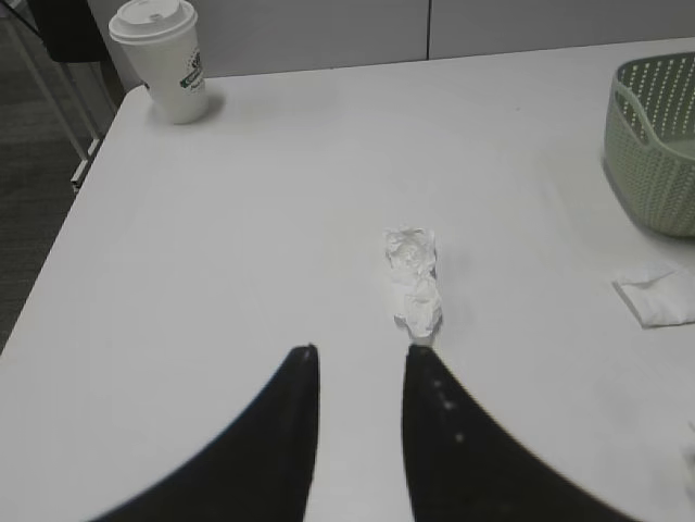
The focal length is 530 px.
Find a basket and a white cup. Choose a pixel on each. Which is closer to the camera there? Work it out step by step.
Basket: at (657, 140), depth: about 41.4 cm
White cup: at (155, 29), depth: about 55.8 cm
Comparison: 41.4 < 55.8
Closer to the camera: basket
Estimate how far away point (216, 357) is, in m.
0.414
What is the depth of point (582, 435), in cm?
35.6
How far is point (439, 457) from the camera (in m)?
0.080
